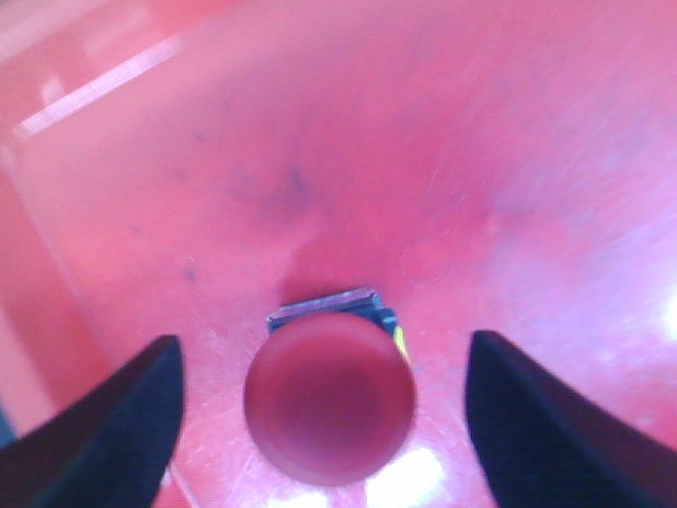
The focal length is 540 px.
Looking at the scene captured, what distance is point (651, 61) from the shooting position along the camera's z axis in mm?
196

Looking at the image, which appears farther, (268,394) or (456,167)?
(456,167)

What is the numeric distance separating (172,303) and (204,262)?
0.75 inches

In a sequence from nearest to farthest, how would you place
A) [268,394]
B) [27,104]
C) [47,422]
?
[47,422], [268,394], [27,104]

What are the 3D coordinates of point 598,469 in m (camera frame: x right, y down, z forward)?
(0.034, 0.028, 0.072)

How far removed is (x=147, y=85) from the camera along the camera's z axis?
0.196 m

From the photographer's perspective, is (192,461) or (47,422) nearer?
(47,422)

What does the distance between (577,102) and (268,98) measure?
0.112 meters

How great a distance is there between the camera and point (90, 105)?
0.196 metres

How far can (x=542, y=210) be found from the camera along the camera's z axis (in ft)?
0.649

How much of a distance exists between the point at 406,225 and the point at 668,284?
0.312ft

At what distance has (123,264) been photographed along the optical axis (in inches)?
7.88

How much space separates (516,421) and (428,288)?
103mm

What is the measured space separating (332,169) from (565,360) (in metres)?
0.109

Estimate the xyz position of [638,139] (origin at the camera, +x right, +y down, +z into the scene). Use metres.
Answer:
(0.108, -0.041, 0.197)

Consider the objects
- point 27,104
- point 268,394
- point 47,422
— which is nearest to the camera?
point 47,422

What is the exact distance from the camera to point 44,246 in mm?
200

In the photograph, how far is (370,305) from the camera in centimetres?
19.5

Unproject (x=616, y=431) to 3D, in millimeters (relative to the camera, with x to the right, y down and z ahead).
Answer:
(41, 26, 82)

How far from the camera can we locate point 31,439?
0.254ft

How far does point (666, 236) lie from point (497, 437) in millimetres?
133

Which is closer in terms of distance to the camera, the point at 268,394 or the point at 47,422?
the point at 47,422

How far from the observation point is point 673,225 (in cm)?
19.7
